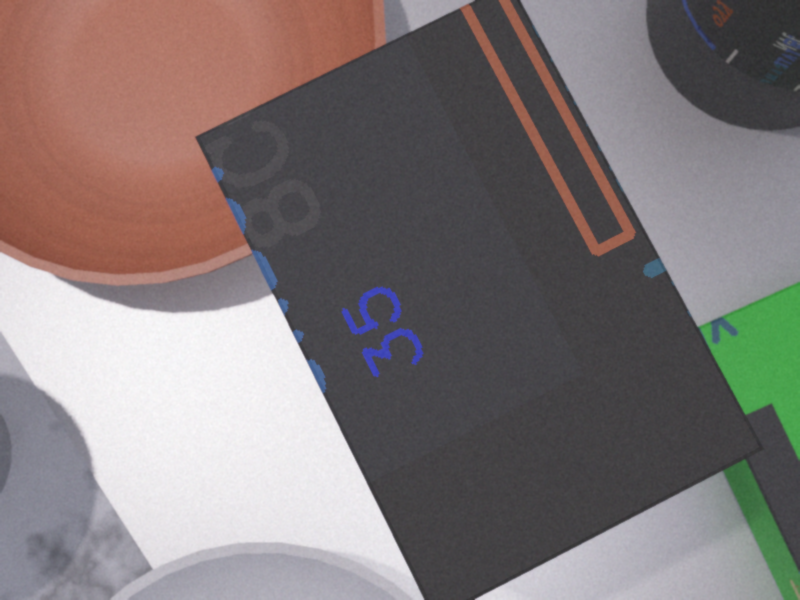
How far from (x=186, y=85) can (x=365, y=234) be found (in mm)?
185

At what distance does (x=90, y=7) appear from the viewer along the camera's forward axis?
0.36m

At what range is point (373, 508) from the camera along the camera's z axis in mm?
347

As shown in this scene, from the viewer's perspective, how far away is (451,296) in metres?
0.20

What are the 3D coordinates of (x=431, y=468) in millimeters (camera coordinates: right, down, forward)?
(5, 28, 191)

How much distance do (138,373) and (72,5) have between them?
120 millimetres

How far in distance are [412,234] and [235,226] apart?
0.16m

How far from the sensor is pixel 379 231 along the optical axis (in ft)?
0.64

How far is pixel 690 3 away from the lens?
321mm

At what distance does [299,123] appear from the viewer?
0.20 meters

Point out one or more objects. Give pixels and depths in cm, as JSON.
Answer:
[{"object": "box", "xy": [476, 299], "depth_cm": 19.5}]

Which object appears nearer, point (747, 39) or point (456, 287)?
point (456, 287)

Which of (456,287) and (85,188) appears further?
(85,188)

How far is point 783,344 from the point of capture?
0.32 meters

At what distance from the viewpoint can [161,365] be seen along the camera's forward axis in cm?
35.3

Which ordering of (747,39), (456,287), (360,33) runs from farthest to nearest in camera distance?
(360,33), (747,39), (456,287)

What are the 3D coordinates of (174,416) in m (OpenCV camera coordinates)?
(-0.070, 0.036, 0.351)
